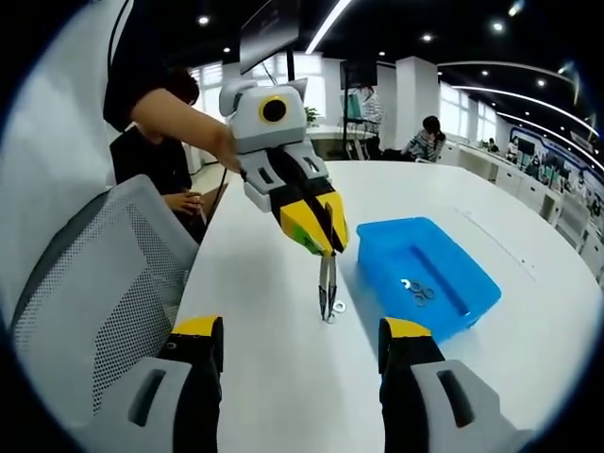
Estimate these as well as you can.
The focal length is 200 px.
Query: Let me know the depth of the spot at (369,106). Use m. Return JSON.
Result: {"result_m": 1.75}
Query: What's the z-distance of the spot at (271,322) from the camera? Use m. Return JSON.
Result: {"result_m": 0.19}
Query: I want the one farther from the camera, the spot at (321,145) or the spot at (441,213). Return JSON.
Result: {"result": "spot at (321,145)"}
Query: Is the spot at (315,184) less than 0.1 m away from where the picture was taken? Return JSON.
Result: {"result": false}
Query: Tell me if the spot at (286,187) is nearer to the camera than 0.2 m. Return JSON.
Result: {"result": true}
Query: Tell me the distance between the spot at (369,106) and the spot at (321,145). Use m. Return JSON.
Result: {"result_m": 1.15}
Query: How far does the spot at (273,320) lie from the point of view of this shot? Use m. Return JSON.
Result: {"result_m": 0.19}
